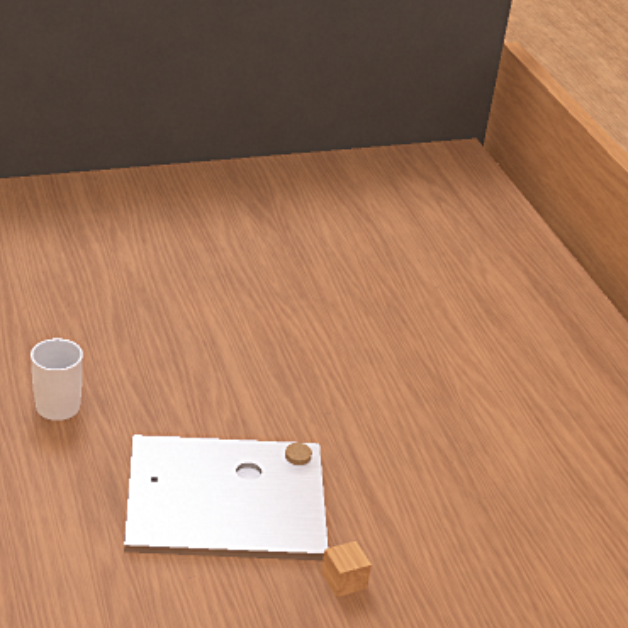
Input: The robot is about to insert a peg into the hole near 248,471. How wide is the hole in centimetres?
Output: Roughly 2.4 cm
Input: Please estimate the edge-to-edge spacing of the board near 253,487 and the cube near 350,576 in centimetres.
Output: Roughly 1.1 cm
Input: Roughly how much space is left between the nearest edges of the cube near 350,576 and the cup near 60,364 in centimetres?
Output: Roughly 29.0 cm
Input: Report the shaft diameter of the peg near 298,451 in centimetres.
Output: Roughly 2.4 cm
